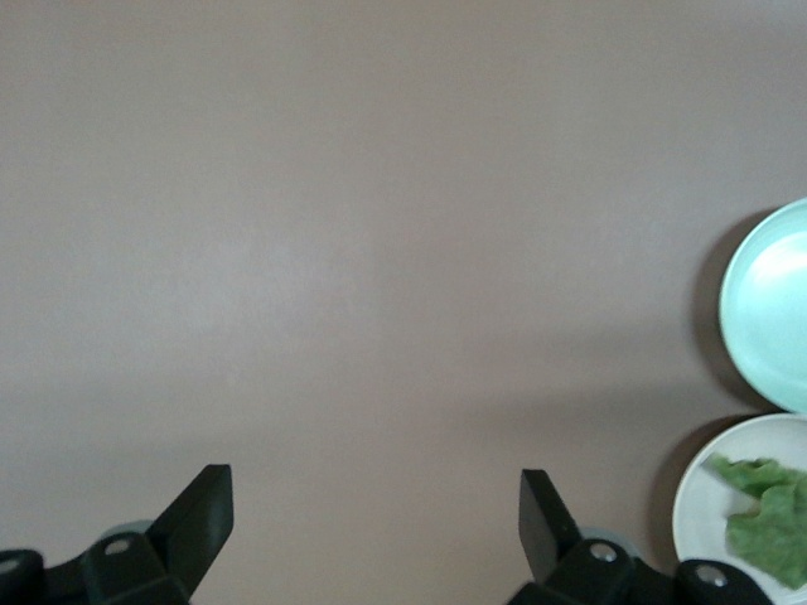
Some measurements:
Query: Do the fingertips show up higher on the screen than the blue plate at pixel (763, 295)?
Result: No.
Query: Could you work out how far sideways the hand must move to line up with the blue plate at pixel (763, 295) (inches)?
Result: Looks like 13.2in right.
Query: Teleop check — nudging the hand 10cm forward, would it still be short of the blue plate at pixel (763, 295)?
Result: Yes
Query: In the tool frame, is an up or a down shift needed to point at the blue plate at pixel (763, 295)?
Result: It's up in the gripper's frame.
